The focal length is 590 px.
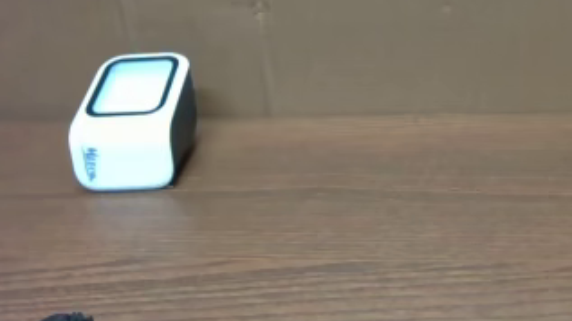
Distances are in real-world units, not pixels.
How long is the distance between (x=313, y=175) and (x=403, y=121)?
13.9 centimetres

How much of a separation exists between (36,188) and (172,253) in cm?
19.2

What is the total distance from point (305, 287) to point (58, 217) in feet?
0.783

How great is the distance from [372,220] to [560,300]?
15.3cm

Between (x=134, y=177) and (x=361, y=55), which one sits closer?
(x=134, y=177)

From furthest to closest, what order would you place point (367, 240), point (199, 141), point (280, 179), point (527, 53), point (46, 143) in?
1. point (46, 143)
2. point (199, 141)
3. point (527, 53)
4. point (280, 179)
5. point (367, 240)

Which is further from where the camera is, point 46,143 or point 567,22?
point 46,143

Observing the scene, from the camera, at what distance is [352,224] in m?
0.453

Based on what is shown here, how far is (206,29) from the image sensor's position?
637 millimetres

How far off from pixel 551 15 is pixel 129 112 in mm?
410

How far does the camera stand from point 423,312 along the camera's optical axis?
358mm

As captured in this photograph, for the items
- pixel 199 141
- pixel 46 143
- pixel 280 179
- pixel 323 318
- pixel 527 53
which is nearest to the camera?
pixel 323 318

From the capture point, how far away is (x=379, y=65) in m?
0.608

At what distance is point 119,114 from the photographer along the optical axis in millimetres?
537

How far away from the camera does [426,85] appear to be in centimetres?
60.7

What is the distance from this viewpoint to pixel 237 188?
20.70 inches

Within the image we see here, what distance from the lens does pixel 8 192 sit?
22.53 inches

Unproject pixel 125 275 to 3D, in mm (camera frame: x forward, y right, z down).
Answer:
(434, -110, 80)

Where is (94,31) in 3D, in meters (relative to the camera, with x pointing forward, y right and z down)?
(0.671, -0.206, -0.142)

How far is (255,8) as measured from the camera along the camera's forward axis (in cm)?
61.3

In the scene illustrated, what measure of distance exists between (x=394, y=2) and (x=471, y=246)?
0.278 metres

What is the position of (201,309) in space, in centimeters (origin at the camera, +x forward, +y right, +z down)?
(39.1, -5.2, 9.5)
